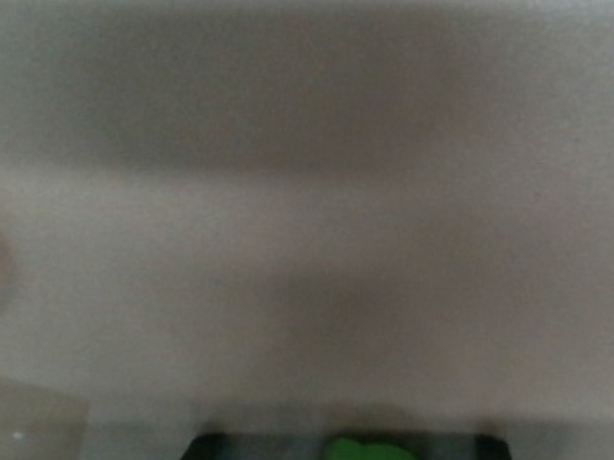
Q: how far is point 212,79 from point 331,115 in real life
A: 2.3 centimetres
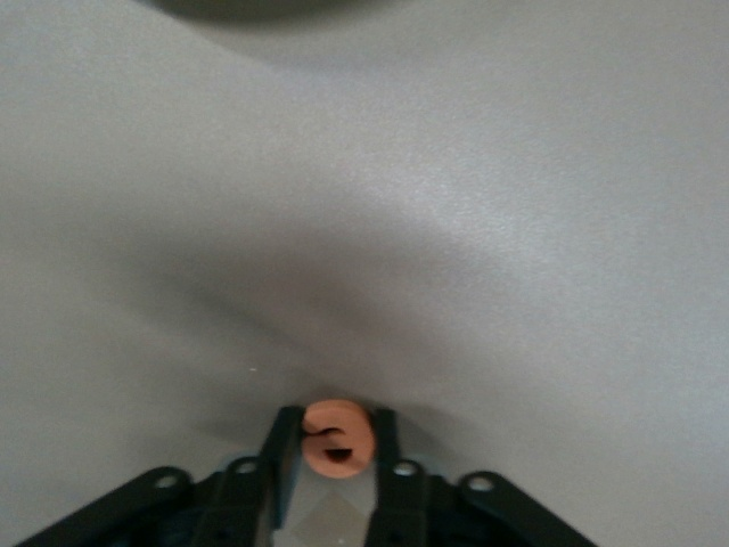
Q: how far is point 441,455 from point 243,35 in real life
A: 15.9 centimetres
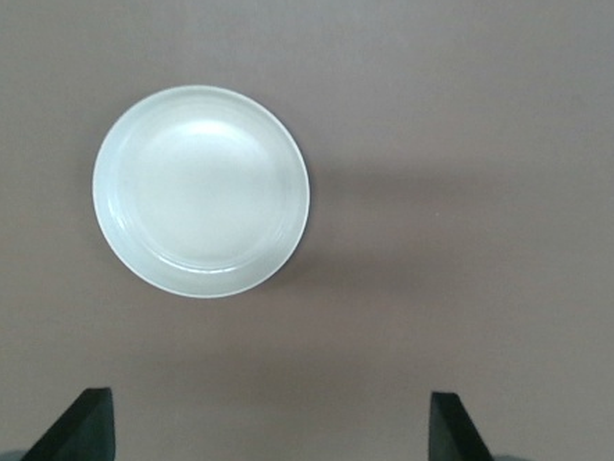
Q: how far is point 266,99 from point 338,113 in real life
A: 6.8 centimetres
